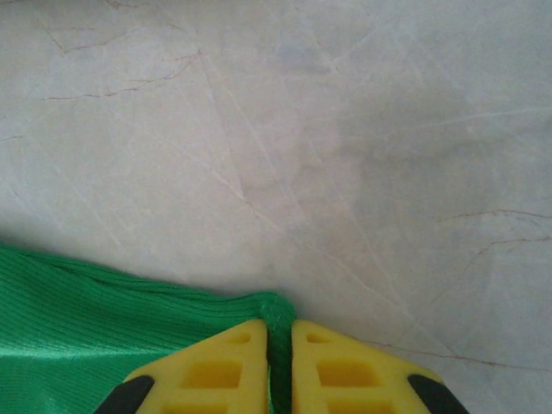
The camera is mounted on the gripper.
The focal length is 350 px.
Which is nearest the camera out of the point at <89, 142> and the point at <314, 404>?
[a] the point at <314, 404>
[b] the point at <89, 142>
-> [a]
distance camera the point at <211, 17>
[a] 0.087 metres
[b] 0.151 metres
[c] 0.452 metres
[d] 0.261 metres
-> [a]
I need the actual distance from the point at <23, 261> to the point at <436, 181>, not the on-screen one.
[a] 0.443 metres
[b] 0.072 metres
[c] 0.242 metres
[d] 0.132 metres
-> [d]
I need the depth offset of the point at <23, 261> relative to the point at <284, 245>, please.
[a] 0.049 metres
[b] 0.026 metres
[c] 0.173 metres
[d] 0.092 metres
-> [b]
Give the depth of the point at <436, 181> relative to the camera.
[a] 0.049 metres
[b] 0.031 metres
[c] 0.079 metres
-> [c]
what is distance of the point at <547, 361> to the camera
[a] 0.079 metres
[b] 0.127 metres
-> [a]
